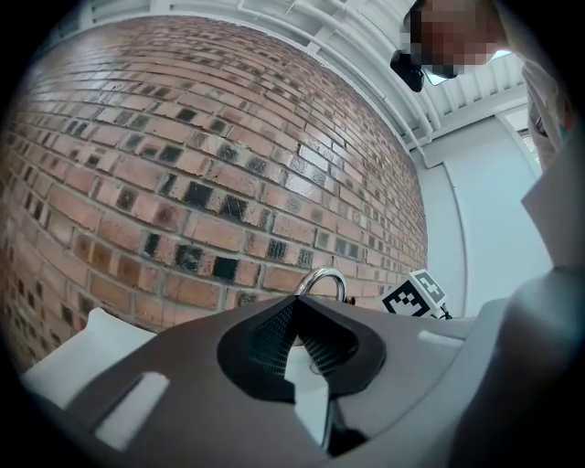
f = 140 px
which one is more distant the spot at (315, 198) or the spot at (186, 136)
The spot at (315, 198)
depth of the spot at (347, 135)
Round it.
0.53 m
Which is closest to the camera between the spot at (332, 287) and the spot at (402, 226)?
The spot at (332, 287)
is the camera less than 0.6 m away from the spot at (317, 165)
Yes
Please report the distance between the lens and the spot at (236, 239). Round it.
0.27 m
Between the spot at (315, 198) and the spot at (186, 136), how far is it? Round it.
0.36 m
Let me check the distance from the spot at (317, 165) to the spot at (347, 135). Round it.
0.32 m
Give an estimate of the distance between the spot at (402, 226) and the spot at (236, 239). Round it.
0.89 m
